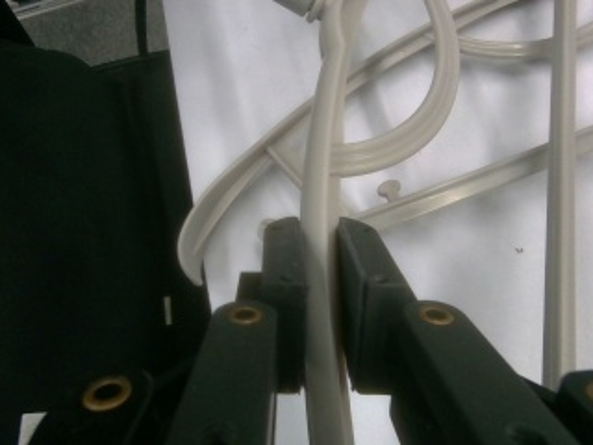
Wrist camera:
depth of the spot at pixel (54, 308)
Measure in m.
0.204 meters
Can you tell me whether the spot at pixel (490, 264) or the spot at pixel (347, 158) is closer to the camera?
The spot at pixel (347, 158)
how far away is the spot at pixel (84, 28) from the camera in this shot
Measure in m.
1.105 meters
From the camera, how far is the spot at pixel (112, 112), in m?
0.279 meters
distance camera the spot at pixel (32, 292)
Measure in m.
0.203 meters
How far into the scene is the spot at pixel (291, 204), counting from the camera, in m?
0.196 meters
